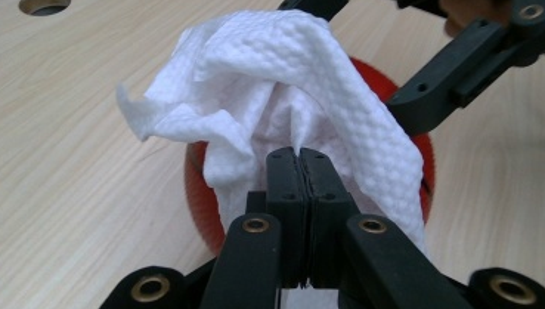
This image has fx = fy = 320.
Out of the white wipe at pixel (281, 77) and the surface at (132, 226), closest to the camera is the white wipe at pixel (281, 77).
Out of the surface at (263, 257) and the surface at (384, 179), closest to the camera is the surface at (263, 257).
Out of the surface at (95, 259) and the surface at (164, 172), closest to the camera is the surface at (95, 259).
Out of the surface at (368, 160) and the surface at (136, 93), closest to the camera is the surface at (368, 160).
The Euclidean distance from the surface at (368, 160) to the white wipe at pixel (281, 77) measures 3.7cm.
